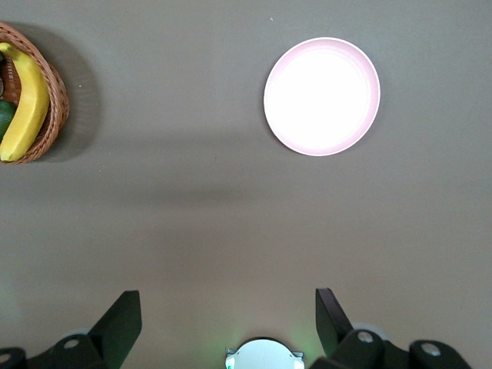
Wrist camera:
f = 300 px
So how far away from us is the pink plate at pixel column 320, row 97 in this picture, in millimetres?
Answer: 523 millimetres
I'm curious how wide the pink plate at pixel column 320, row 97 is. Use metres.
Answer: 0.198 metres
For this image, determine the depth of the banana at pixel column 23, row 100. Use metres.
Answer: 0.517 metres
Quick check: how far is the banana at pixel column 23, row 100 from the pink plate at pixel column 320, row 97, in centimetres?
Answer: 52.3 centimetres
